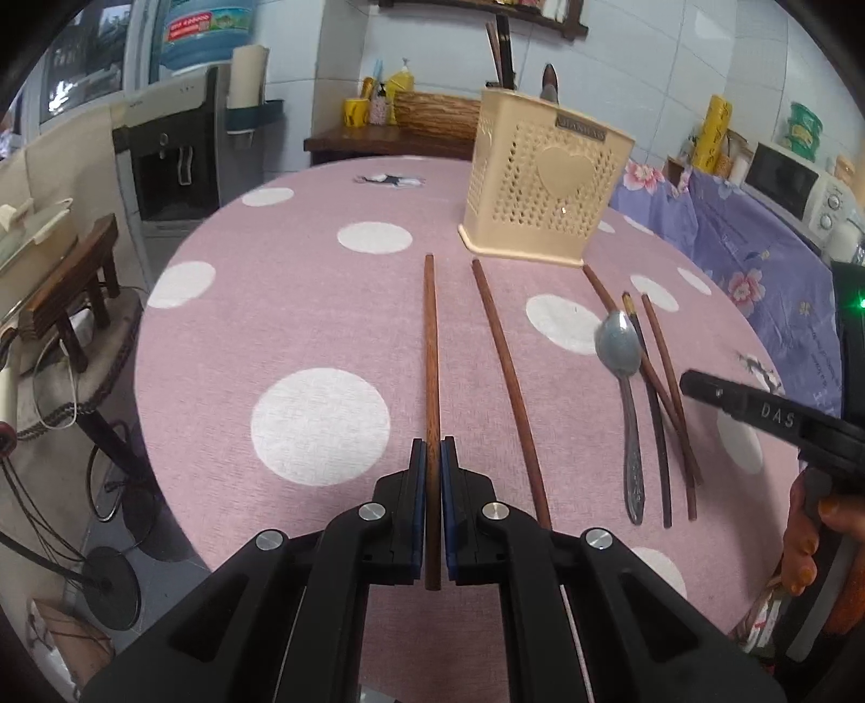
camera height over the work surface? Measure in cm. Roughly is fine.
14cm

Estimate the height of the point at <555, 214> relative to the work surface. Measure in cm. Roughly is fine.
5cm

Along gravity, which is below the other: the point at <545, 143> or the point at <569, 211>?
the point at <569, 211>

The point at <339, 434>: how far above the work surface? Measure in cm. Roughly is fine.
0cm

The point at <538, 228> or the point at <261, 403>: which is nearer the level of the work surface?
the point at <261, 403>

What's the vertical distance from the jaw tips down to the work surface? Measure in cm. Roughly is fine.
2cm

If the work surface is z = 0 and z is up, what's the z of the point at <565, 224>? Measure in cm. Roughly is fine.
4cm

